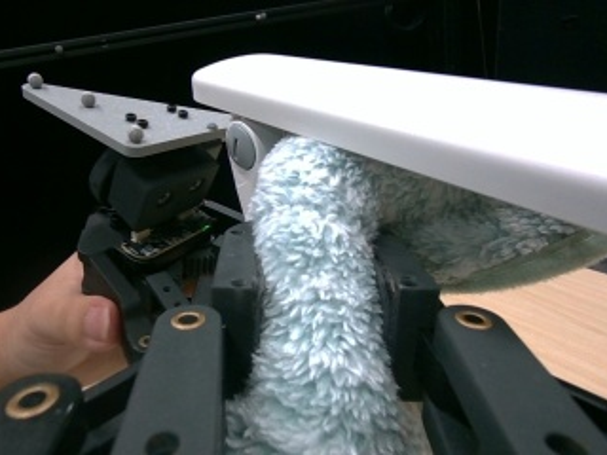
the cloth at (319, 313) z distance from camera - 7.8 cm
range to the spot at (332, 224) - 8.6 cm
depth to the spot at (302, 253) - 8.3 cm
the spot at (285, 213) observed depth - 8.6 cm
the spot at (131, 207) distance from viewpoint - 18.0 cm
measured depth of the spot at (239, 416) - 7.4 cm
